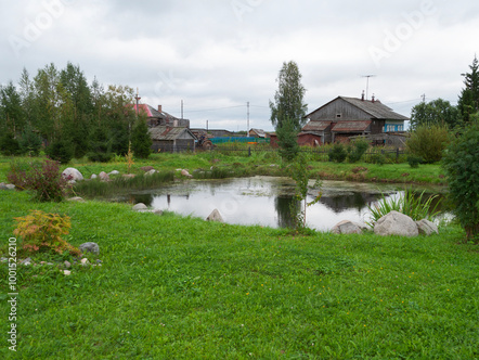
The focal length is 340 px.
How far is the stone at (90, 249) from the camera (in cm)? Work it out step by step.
Edges: (78, 246), (99, 249)
Actual size ≈ 34.4 cm
Size in pixels = √((99 − 78)² + (249 − 246)²) = 21 px
Depth = focal length × actual size / size in pixels = 340 × 34.4 / 21 = 557.0 cm
